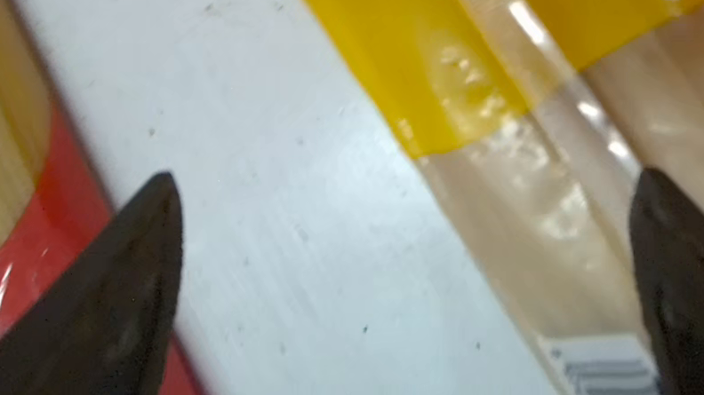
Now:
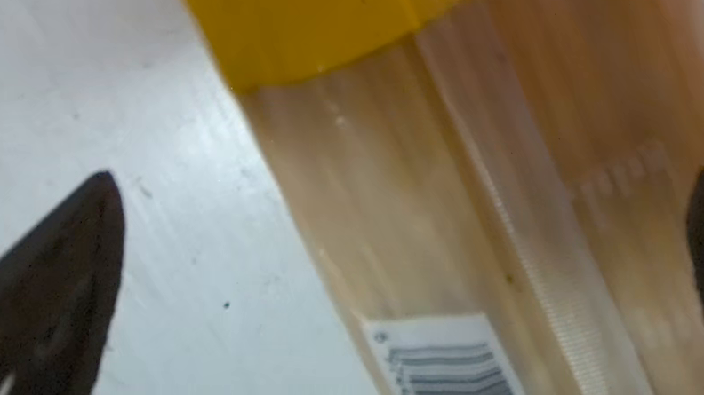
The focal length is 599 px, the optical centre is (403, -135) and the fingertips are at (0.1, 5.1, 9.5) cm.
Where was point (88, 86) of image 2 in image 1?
[262, 153]
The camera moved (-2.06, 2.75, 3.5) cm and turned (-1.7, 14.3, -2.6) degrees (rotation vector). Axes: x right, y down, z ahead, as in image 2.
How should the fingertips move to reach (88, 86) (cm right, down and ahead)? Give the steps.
Same point in image 1: (262, 153)
Lens distortion: small, but non-square pixels can throw off triangulation
Depth by eye ~ 13.2 cm
Right of the camera ~ -6.9 cm
Down from the camera ~ 4.6 cm
From the fingertips = (right, down, depth) - fingertips = (-6.9, 4.6, 13.2) - (0.1, 5.1, 9.5) = (-7.0, -0.5, 3.7) cm
Is that point where the fingertips would close? no
